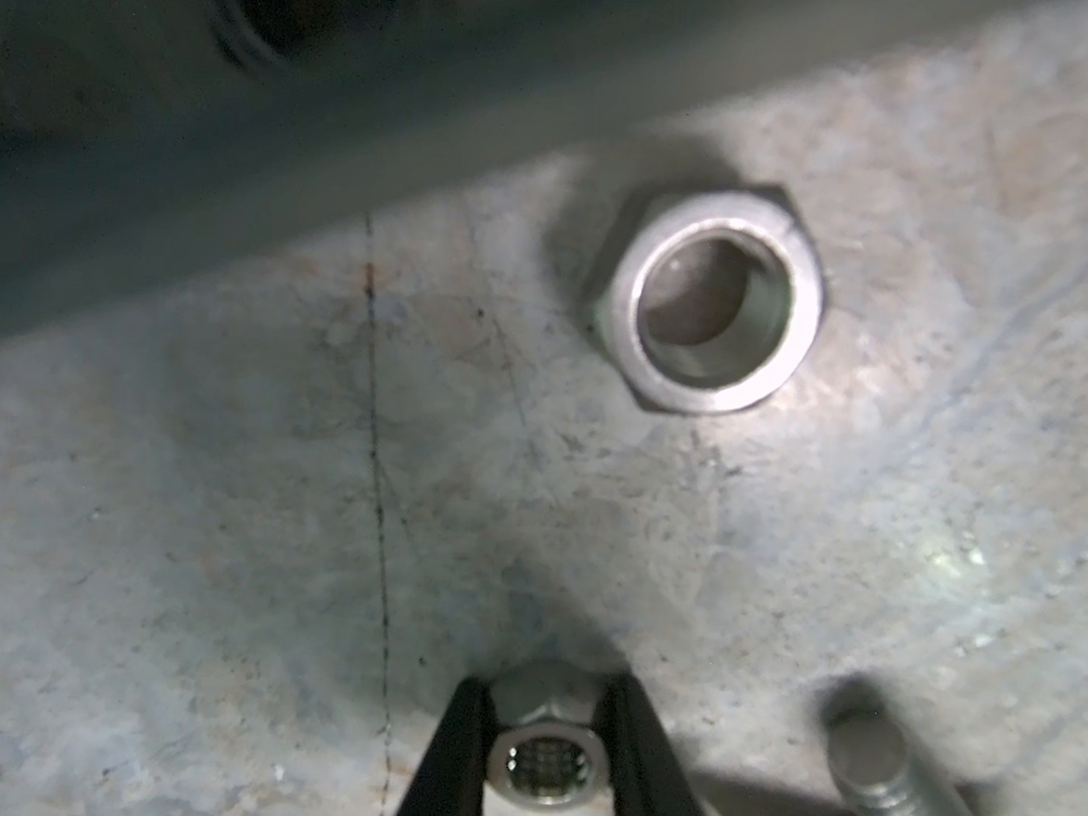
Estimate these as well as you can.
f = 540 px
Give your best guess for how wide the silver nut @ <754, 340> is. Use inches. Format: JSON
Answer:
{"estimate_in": 1.0}
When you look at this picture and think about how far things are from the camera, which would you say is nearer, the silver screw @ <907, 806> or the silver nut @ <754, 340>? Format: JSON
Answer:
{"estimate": "silver nut"}
